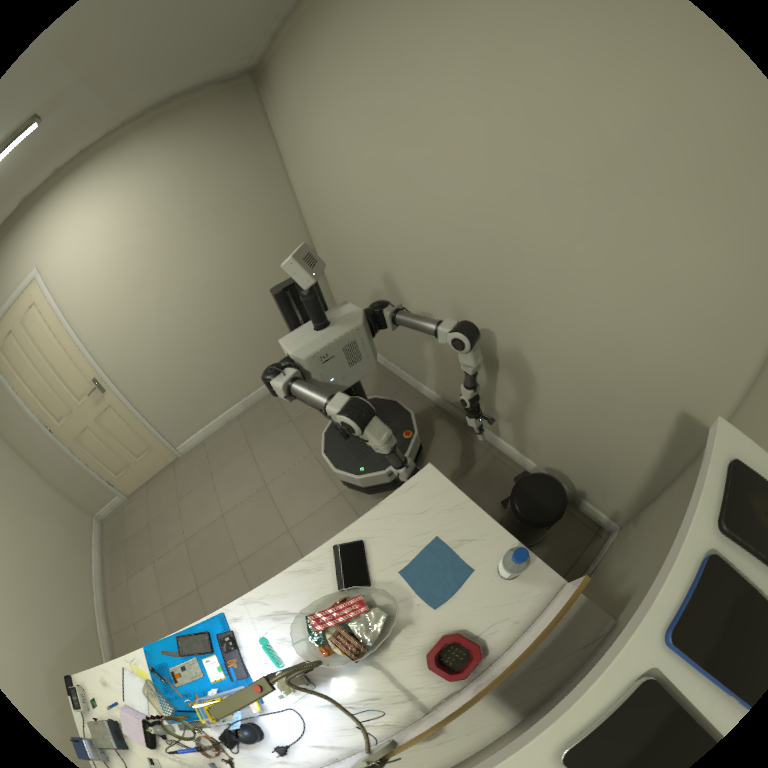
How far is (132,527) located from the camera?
171.4 centimetres

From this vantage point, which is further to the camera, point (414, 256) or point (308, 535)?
point (308, 535)

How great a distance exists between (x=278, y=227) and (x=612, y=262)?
2.109m

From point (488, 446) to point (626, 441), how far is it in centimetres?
90.0

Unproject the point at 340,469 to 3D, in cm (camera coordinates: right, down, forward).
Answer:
(-22.7, 44.7, 149.0)

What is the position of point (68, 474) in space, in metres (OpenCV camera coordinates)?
(-2.861, 0.821, 1.477)

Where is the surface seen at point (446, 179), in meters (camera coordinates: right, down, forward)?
(0.217, -0.711, 0.842)

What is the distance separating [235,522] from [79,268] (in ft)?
6.771

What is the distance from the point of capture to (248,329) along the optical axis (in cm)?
215.6

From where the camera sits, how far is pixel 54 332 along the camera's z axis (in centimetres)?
112.3

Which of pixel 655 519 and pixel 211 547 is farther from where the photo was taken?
pixel 211 547

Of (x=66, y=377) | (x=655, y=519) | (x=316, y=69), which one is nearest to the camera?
(x=655, y=519)

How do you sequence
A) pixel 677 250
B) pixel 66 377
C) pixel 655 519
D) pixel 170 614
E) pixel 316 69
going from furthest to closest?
pixel 66 377 → pixel 170 614 → pixel 316 69 → pixel 655 519 → pixel 677 250

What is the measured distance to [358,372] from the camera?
1.200m

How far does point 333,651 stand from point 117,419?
241.8 centimetres

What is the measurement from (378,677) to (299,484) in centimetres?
143.2

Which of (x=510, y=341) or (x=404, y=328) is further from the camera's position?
(x=404, y=328)

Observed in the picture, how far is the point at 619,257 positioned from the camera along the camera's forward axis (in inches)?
21.25

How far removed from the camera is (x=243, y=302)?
79.91 inches

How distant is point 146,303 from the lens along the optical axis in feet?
5.107

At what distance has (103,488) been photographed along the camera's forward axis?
1.768 meters

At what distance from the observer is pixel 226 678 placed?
0.437 m

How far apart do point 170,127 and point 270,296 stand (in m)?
1.571
